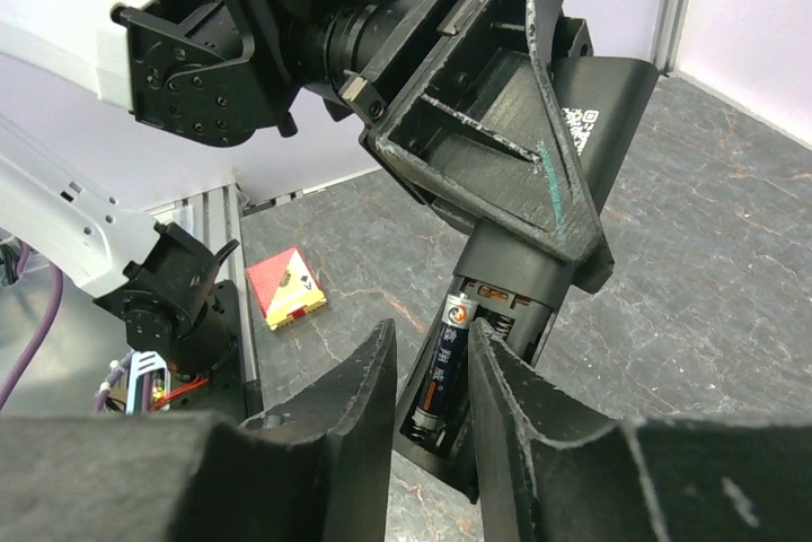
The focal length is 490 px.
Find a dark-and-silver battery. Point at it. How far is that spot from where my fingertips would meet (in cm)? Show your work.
Where the fingertips would meet: pixel (433, 327), depth ≈ 15.0 cm
Dark-and-silver battery: pixel (449, 355), depth ≈ 14.9 cm
Ahead = object depth - fingertip depth = 14.9 - 15.0 = -0.1 cm
Right of the fingertips ≈ 0.5 cm
Down from the fingertips ≈ 0.8 cm
Straight-line distance = √(ahead² + right² + down²) = √((-0.1)² + 0.5² + 0.8²) = 0.9 cm
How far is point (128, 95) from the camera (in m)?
0.249
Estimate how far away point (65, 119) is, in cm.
58.9
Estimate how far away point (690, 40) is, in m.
0.759
